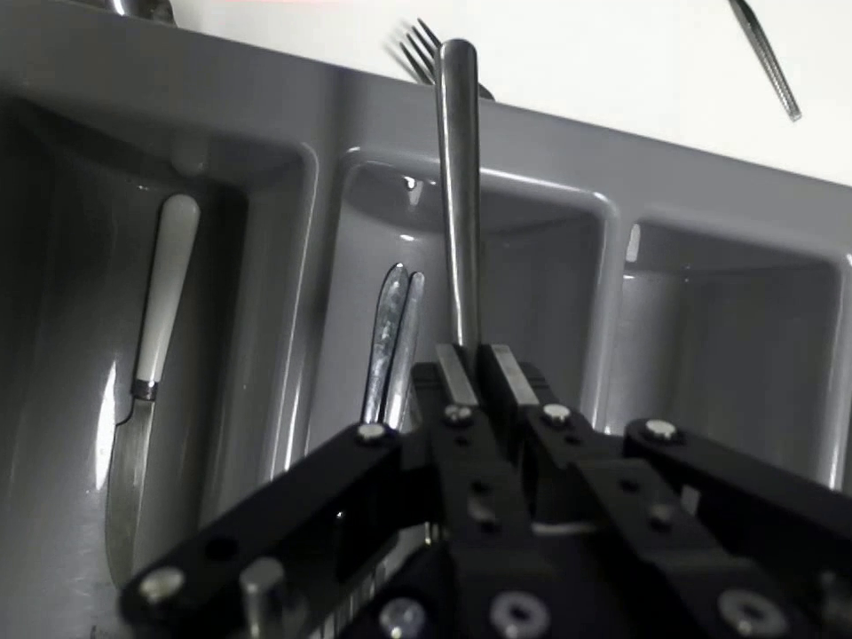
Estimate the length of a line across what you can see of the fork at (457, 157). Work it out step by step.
Physical size ≈ 8.8 cm
Edges: (455, 39), (461, 349)
Apparent size = √((461 − 455)² + (349 − 39)²) = 310 px
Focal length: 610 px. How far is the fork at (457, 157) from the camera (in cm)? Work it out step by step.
Distance from the camera = focal length × physical size / apparent size = 610 × 8.8 / 310 = 17.3 cm
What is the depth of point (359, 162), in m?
0.23
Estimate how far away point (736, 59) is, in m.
0.38
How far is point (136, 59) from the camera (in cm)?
21.5
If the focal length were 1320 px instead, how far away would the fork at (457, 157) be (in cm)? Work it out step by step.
Distance from the camera = focal length × physical size / apparent size = 1320 × 8.8 / 310 = 37.5 cm
